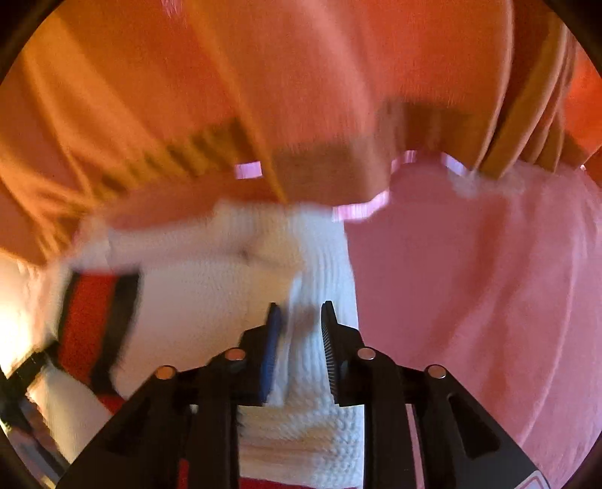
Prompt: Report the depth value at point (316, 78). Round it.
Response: 11cm

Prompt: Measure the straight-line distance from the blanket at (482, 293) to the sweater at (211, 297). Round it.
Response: 20cm

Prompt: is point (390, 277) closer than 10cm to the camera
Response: nope

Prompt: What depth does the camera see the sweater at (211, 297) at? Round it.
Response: 16cm

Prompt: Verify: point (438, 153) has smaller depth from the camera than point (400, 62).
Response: nope

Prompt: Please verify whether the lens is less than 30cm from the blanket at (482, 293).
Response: yep

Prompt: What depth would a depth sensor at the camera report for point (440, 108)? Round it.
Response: 17cm

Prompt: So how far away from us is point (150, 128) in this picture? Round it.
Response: 19cm

